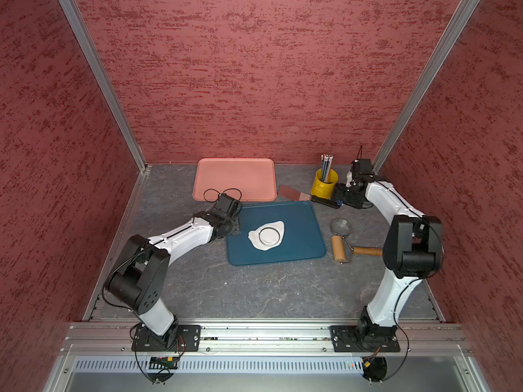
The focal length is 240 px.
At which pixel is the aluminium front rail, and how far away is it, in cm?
(242, 340), 76.6 cm
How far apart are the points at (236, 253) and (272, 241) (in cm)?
14.8
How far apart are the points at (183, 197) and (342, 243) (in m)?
0.698
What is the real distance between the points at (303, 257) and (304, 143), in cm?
54.0
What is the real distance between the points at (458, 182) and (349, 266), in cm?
44.7
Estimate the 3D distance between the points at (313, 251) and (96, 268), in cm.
81.4
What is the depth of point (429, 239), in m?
0.520
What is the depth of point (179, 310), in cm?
80.8
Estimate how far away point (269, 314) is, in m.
0.803
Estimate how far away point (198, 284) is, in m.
0.865
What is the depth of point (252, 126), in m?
1.093
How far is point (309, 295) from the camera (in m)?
0.844
